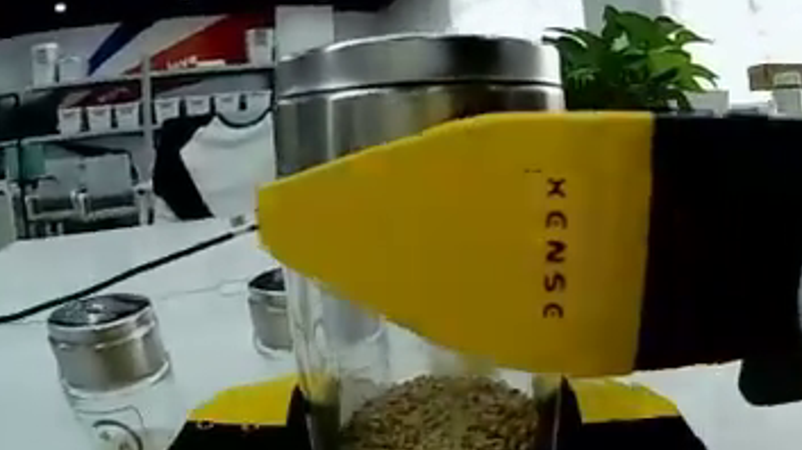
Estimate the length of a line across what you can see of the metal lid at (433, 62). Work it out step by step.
Real span ≈ 4.9 cm
Endpoints: (277, 70), (556, 56)
Span in pixels = √((556 − 277)² + (70 − 56)²) = 279 px
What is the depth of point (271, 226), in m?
0.061
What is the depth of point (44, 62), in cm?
344.8
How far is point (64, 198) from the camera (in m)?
3.100
